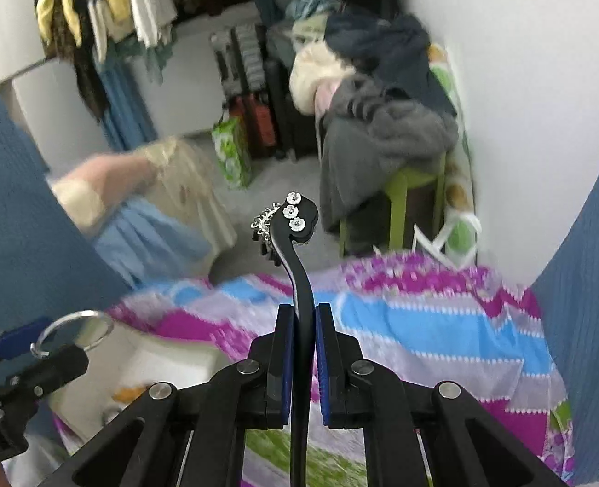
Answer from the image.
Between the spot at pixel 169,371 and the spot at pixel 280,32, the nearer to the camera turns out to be the spot at pixel 169,371.
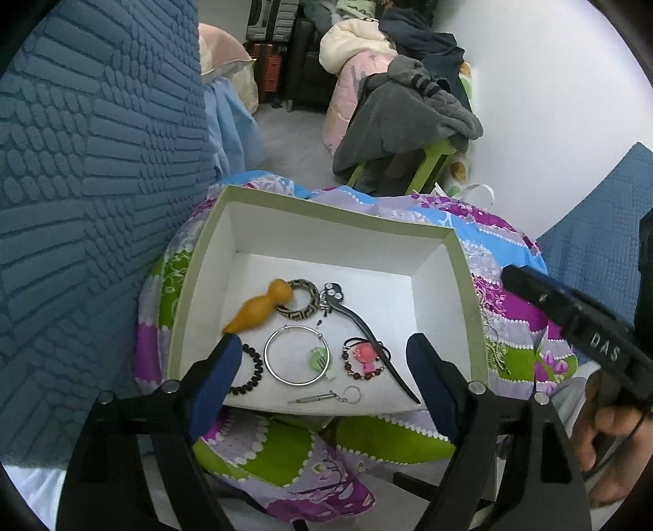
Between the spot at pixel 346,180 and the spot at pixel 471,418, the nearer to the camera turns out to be the spot at pixel 471,418.
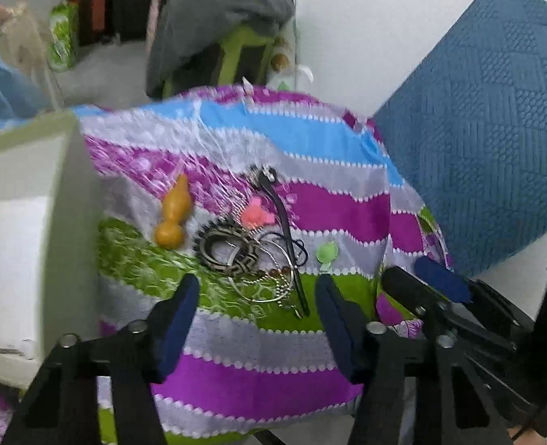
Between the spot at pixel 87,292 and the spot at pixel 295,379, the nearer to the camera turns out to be the spot at pixel 87,292.
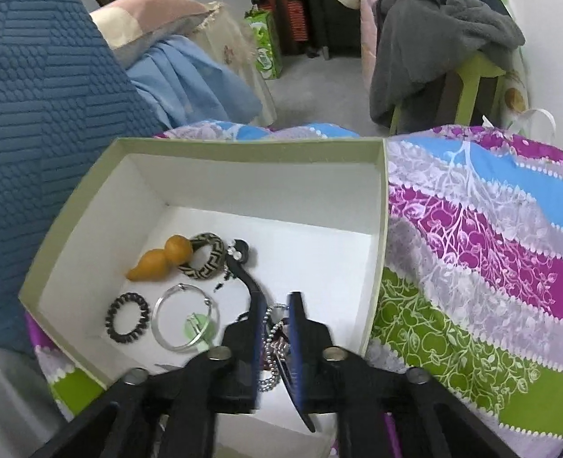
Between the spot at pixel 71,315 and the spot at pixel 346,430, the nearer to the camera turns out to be the spot at pixel 346,430.
